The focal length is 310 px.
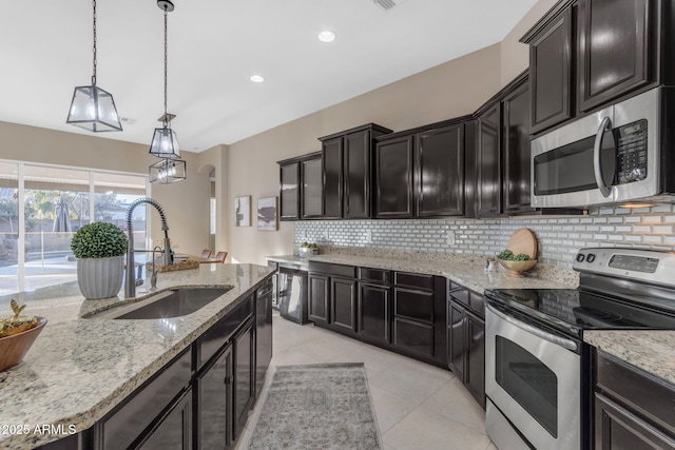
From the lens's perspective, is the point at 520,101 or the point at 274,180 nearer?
the point at 520,101

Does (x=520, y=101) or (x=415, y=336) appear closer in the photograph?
(x=520, y=101)

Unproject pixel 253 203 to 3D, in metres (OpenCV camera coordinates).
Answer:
(-1.70, -0.43, 6.22)

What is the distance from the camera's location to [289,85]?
4047 mm

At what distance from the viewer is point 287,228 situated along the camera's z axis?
5465mm

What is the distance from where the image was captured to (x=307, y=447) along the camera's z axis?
6.27 ft

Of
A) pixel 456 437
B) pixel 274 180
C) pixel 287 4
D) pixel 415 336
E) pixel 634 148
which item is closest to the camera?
pixel 634 148

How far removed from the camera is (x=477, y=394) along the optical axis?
7.29 feet

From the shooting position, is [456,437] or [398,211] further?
[398,211]

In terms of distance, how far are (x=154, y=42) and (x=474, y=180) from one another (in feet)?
11.2

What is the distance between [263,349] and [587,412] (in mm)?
2006

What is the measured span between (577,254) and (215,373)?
2264mm

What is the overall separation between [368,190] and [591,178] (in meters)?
2.34

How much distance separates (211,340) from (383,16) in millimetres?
2872

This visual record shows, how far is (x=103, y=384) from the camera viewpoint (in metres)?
0.78

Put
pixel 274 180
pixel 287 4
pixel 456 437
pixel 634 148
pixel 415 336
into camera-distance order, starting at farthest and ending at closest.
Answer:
1. pixel 274 180
2. pixel 415 336
3. pixel 287 4
4. pixel 456 437
5. pixel 634 148

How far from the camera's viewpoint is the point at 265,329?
8.16ft

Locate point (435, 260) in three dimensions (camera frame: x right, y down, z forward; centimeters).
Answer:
(110, 41, 347)

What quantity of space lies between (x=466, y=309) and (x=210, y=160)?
6746 millimetres

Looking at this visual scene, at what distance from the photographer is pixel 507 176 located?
7.74ft

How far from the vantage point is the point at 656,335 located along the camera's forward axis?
1164mm

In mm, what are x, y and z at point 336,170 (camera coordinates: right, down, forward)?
(-7, -726, 4055)

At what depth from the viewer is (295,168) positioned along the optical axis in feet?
15.7
